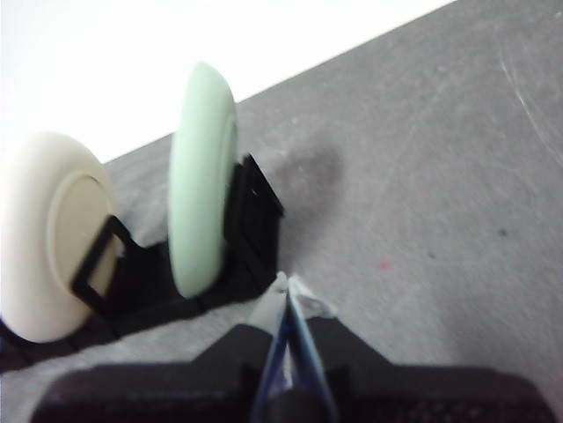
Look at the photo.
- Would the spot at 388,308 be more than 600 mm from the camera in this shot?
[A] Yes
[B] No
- [B] No
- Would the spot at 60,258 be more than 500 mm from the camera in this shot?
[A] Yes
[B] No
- [B] No
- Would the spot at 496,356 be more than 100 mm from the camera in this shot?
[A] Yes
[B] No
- [A] Yes
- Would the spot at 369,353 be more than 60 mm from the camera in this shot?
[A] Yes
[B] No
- [A] Yes
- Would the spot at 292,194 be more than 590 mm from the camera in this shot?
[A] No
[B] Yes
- [A] No
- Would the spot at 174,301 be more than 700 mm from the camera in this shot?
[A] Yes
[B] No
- [B] No
